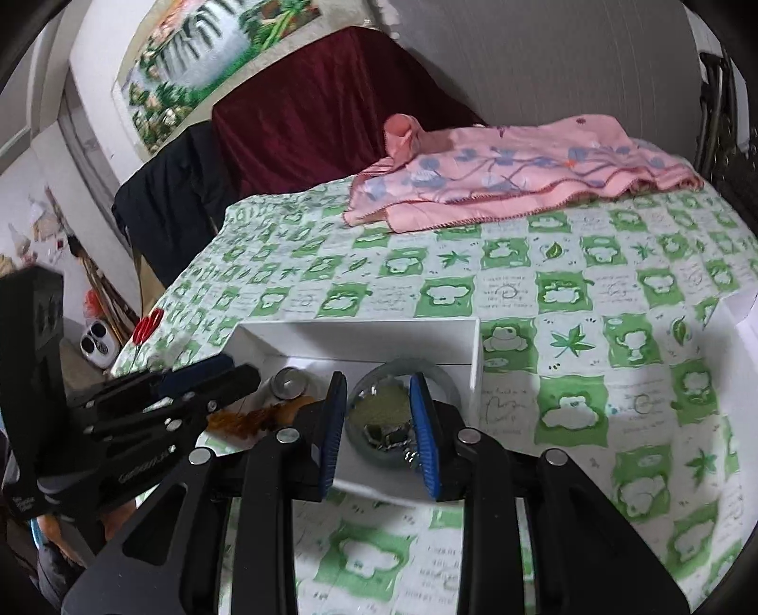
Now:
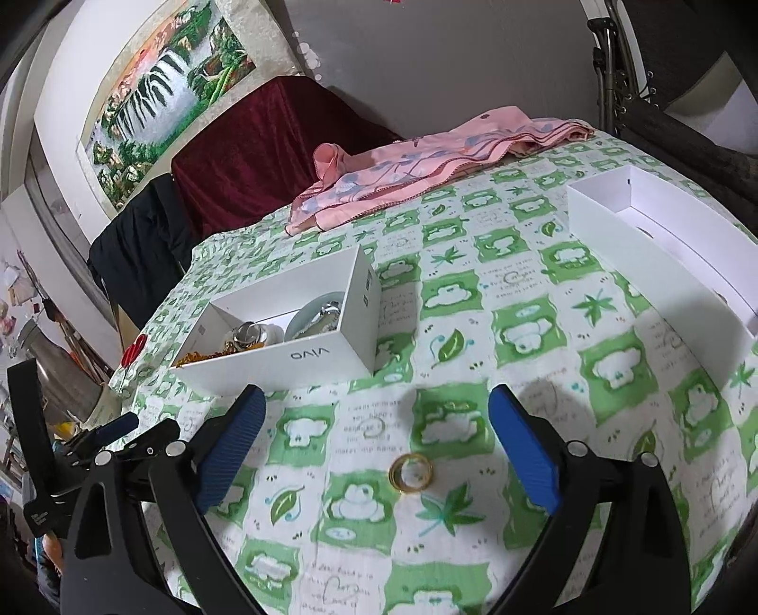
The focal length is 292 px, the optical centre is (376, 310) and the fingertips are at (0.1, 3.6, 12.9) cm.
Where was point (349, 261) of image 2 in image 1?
[467, 337]
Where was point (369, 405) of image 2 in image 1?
[455, 551]
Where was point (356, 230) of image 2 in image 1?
[441, 246]
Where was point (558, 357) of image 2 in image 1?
[658, 526]
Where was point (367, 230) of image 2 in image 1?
[458, 252]
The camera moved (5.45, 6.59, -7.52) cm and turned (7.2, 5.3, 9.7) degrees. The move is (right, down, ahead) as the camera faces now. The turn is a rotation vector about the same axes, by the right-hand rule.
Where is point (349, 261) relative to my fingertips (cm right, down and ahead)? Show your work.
In image 1: (467, 337)
Lens distortion: small
Without the rotation = (467, 337) rotated by (-7.2, -5.3, -9.7) degrees = (446, 360)
Disparity in y = 360 - 261 = 99 px
Pixels from centre = 360 - 310 = 50 px
Depth = (focal length * move down - pixels from centre * move ahead) / disparity = (292 * 6.59 - 50 * (-7.52)) / 99 = (1924.28 - (-376)) / 99 = 2300.28 / 99 = 23.2 cm
Right of the camera = (x - centre x) * depth / focal length = (349 - 376) * 23.2 / 292 = -2.1 cm
Down from the camera = (y - centre y) * depth / focal length = (261 - 310) * 23.2 / 292 = -3.9 cm
From the fingertips = (right, down, depth) - fingertips = (-2.1, -3.9, 23.2) - (0.1, 3.6, 12.9) = (-2.2, -7.5, 10.3) cm
Between the fingers? no
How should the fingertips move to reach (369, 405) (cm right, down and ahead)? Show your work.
In image 1: (455, 551)
Lens distortion: too large to triangulate
Depth ≈ 16.5 cm
Right of the camera ≈ -0.4 cm
Down from the camera ≈ 5.6 cm
From the fingertips = (right, down, depth) - fingertips = (-0.4, 5.6, 16.5) - (0.1, 3.6, 12.9) = (-0.5, 2.0, 3.6) cm
Between the fingers? no
